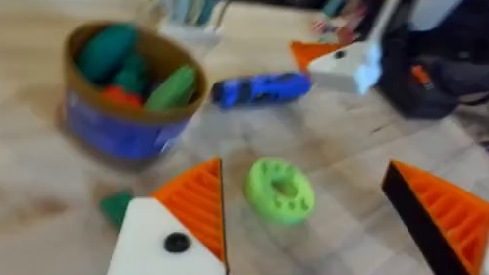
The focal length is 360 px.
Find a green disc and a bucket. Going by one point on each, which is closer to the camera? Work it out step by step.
Green disc: pixel (279, 189), depth ≈ 44.2 cm
Bucket: pixel (129, 134), depth ≈ 31.6 cm
Comparison: 31.6 < 44.2
Answer: bucket
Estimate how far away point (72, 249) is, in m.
0.294
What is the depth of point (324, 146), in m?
0.559
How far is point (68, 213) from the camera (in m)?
0.313
